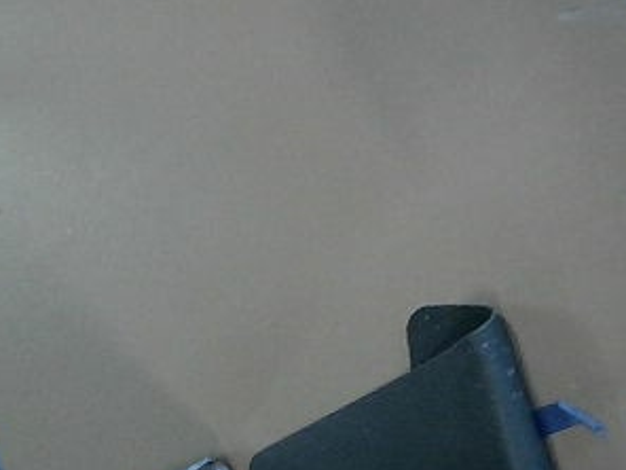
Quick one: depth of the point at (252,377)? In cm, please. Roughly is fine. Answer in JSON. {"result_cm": 42}
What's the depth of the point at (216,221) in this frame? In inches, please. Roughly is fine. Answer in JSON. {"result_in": 16}
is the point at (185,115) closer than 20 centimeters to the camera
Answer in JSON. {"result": false}
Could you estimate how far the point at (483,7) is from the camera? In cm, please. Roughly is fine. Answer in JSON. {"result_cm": 33}
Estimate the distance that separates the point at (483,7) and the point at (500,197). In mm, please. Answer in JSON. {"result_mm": 67}
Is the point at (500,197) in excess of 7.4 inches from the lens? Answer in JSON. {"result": true}
